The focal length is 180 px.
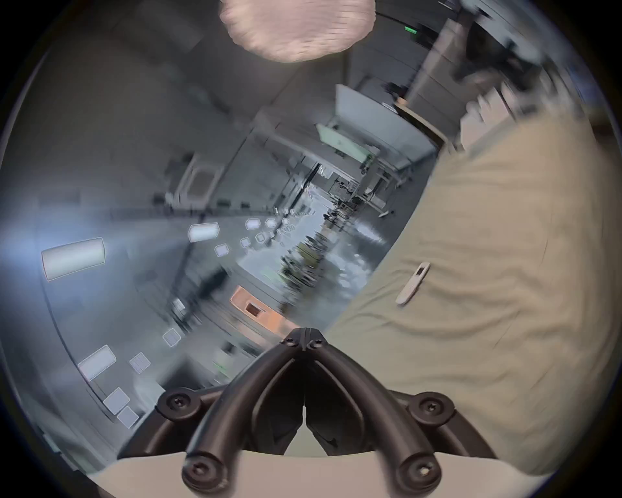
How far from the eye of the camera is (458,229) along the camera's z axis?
49.1 cm

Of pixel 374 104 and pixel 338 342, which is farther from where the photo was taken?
pixel 374 104

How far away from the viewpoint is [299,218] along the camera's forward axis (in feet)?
23.74

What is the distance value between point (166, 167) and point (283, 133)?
3865mm

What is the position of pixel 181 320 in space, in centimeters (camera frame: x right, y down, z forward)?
(-494.1, 268.6, 554.8)

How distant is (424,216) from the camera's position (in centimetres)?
78.2

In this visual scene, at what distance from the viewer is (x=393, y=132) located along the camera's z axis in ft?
8.01

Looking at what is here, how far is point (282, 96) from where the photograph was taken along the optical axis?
15.424ft

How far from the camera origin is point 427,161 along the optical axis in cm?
247.1

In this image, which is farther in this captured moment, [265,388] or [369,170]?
[369,170]

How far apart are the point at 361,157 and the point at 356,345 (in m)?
4.15

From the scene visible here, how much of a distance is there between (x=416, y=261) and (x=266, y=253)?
6835 mm

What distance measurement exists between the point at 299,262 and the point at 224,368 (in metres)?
5.21

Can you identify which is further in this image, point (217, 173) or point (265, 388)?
point (217, 173)

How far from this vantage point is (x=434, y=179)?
0.85 metres

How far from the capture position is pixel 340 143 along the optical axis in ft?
12.33

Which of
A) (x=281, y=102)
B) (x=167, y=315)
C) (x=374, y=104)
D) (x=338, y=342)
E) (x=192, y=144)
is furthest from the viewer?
(x=167, y=315)

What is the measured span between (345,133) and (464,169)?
12.546 ft

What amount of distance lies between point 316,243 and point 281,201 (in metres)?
2.31

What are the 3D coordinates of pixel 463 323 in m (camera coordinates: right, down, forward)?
(0.347, 0.167, 0.302)

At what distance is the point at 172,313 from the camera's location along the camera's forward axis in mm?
5403

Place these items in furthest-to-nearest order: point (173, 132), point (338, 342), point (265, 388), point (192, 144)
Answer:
1. point (192, 144)
2. point (173, 132)
3. point (338, 342)
4. point (265, 388)

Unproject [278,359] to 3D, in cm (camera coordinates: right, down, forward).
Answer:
(-1.5, 4.9, 7.3)
